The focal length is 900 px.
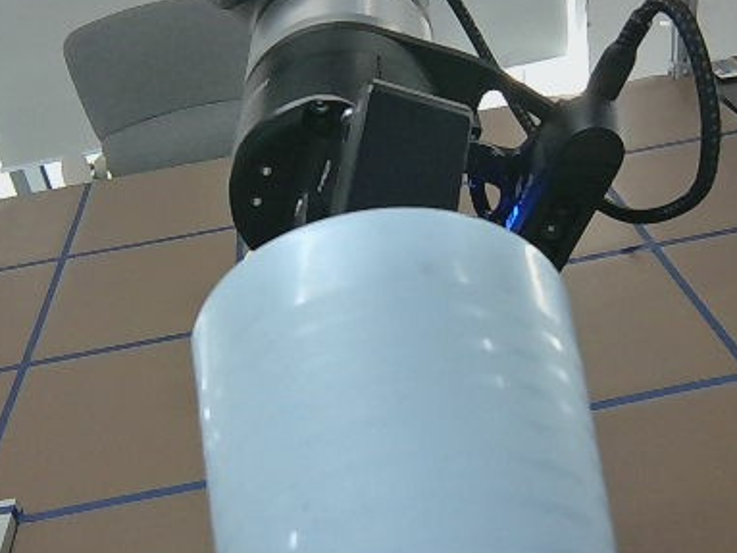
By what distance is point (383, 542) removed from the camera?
0.124 metres

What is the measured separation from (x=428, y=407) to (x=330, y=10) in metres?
0.217

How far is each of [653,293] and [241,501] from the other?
0.853 meters

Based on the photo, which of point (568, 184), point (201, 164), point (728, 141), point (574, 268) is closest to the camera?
point (568, 184)

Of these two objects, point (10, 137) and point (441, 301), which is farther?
point (10, 137)

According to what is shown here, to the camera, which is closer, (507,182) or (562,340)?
(562,340)

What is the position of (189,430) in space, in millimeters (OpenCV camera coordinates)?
(-171, 147, 862)

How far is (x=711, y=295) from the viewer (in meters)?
0.913

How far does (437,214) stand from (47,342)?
0.963 m

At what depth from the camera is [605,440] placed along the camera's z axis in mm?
765

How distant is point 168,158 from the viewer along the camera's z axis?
1.923 meters

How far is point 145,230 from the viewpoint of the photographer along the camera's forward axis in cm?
123.9

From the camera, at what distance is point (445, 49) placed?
0.317m

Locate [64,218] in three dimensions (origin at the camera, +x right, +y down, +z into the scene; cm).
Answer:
(-44.1, -8.4, 130.9)

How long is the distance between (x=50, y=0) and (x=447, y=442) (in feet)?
7.402

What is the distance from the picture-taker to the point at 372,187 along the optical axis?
8.19 inches

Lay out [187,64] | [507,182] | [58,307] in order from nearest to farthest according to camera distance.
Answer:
1. [507,182]
2. [58,307]
3. [187,64]

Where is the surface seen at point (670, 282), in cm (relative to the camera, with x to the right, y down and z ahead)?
(32.1, 0.6, 94.3)

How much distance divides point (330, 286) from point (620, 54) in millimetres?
174

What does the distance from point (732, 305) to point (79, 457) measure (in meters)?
0.656

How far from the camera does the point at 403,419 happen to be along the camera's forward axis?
0.133 m

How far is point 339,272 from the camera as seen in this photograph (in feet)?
0.481
